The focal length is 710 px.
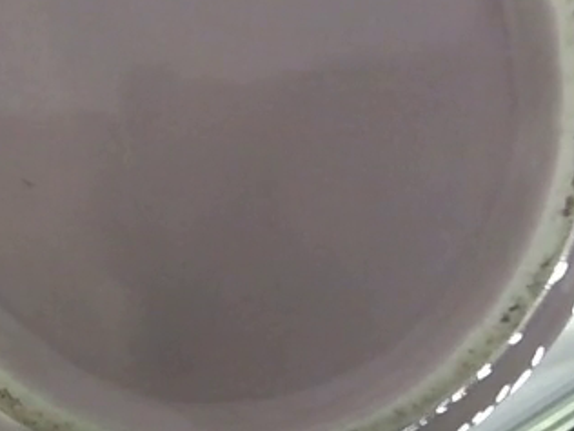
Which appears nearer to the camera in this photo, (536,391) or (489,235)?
(489,235)

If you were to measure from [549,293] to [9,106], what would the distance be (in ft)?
0.201

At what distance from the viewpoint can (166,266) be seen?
0.079 metres

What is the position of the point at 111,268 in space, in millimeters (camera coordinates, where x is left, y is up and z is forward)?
(20, -6, 79)

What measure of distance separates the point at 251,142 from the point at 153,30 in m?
0.016

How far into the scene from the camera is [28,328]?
0.078 metres

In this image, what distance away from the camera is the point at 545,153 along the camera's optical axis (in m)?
0.079

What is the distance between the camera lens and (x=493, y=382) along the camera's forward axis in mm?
76

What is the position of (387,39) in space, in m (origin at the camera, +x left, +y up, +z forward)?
(-0.011, 0.019, 0.081)

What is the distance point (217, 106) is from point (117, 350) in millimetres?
29

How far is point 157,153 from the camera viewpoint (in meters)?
0.079

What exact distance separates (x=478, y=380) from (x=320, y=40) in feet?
0.132

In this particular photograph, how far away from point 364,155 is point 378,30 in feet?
0.044

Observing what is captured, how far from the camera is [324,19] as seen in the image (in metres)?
0.081

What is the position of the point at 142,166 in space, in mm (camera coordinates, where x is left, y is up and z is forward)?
(16, 5, 79)

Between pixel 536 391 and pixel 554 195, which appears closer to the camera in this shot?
pixel 554 195

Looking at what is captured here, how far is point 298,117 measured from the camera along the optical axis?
80mm

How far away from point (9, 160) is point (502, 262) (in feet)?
0.179

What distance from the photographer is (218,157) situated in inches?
3.14

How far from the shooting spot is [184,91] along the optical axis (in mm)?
80

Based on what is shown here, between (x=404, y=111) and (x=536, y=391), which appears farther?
(x=536, y=391)
